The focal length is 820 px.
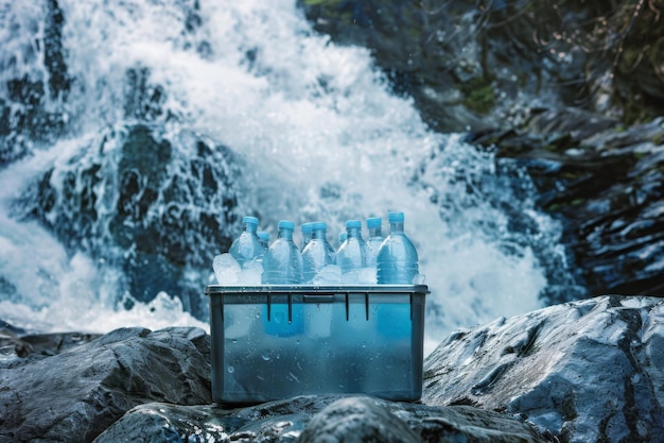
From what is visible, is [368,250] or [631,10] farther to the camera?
[631,10]

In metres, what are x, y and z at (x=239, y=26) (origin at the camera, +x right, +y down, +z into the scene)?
(-1.42, -2.99, 12.59)

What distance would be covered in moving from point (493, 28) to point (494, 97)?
3.75ft

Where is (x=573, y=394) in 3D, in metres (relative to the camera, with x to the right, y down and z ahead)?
(0.84, 0.60, 2.86)

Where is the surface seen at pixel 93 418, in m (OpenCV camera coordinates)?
(-0.88, 0.72, 3.03)

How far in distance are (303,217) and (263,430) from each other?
6.90 m

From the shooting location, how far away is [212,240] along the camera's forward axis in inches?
364

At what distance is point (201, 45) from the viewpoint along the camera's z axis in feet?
40.1

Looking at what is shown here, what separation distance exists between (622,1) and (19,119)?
8428 mm

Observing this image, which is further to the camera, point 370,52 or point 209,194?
point 370,52

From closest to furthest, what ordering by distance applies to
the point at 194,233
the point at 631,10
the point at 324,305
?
the point at 324,305 → the point at 194,233 → the point at 631,10

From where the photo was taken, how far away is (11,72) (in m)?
10.3

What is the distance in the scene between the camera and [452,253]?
927 cm

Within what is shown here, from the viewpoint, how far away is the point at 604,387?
285 cm

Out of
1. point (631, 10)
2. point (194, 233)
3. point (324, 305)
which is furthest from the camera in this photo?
point (631, 10)

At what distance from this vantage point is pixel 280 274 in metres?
3.14

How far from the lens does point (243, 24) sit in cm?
1262

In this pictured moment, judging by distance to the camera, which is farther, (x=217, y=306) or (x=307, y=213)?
(x=307, y=213)

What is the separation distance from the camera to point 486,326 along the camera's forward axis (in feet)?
12.8

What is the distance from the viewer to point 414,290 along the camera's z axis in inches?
117

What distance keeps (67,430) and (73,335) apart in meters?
3.82

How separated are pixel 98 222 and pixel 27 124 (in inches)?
76.1

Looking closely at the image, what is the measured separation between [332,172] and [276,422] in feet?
24.7
